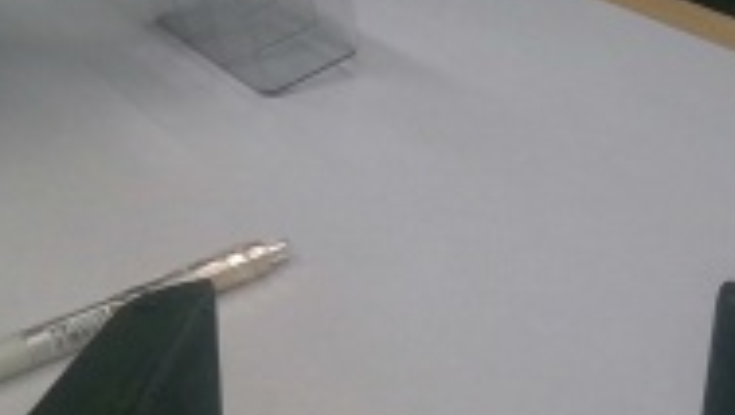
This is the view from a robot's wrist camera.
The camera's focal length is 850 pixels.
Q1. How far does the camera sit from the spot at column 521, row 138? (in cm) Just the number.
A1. 39.6

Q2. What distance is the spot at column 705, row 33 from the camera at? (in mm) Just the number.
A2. 554

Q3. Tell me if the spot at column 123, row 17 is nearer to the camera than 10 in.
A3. No.

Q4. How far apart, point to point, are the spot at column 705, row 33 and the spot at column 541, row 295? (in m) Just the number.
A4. 0.332

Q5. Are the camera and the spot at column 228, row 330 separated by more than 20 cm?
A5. Yes.

